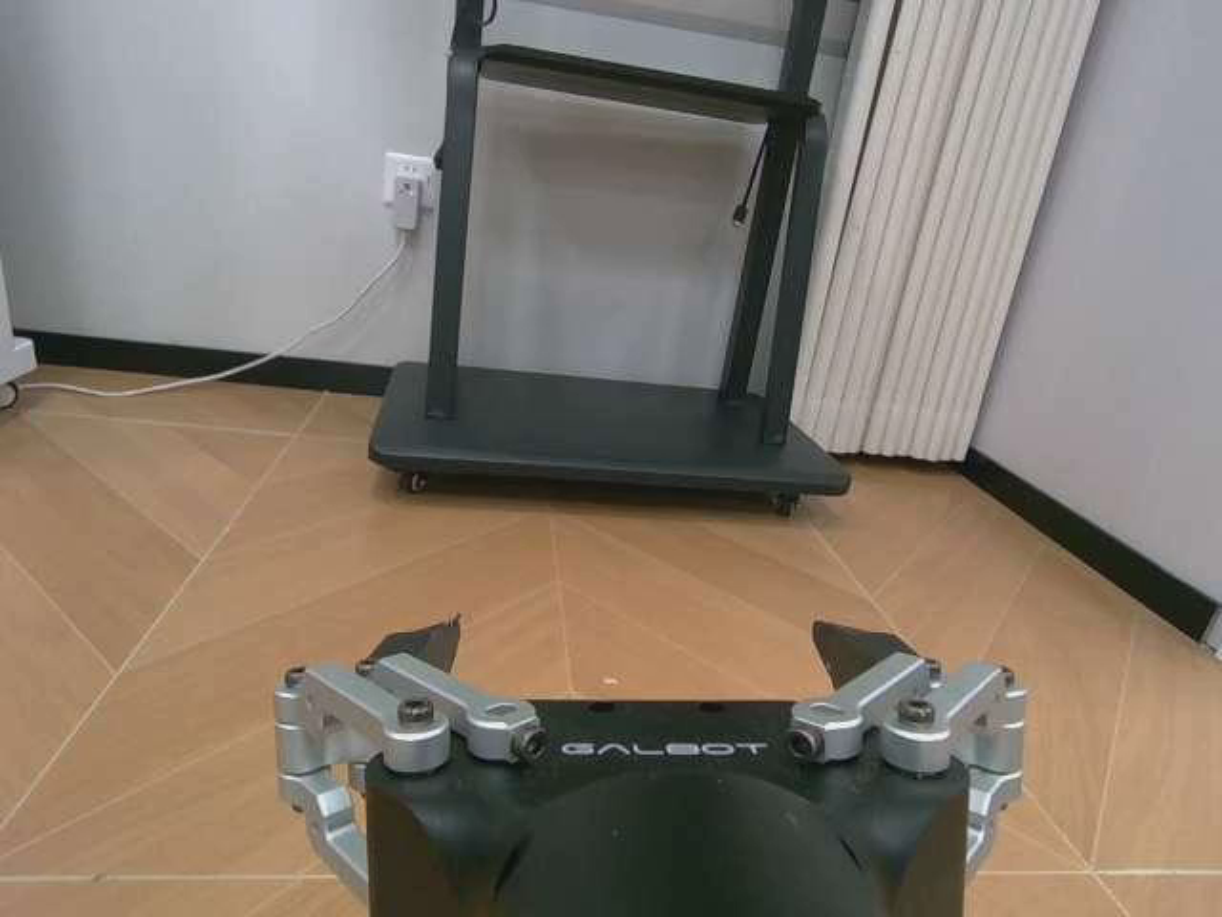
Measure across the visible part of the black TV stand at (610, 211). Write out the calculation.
Real size ≈ 56.1 cm
Edges: (610, 62), (610, 482)
Apparent size = 482 - 62 = 420 px
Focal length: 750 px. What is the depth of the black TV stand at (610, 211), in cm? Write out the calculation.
Depth = focal length * real size / apparent size = 750 * 56.1 / 420 = 100.2 cm
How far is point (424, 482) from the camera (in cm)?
106.0
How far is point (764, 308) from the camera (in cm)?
137.7
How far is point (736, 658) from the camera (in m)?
0.798
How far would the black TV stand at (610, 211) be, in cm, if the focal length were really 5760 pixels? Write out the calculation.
Depth = focal length * real size / apparent size = 5760 * 56.1 / 420 = 769.4 cm
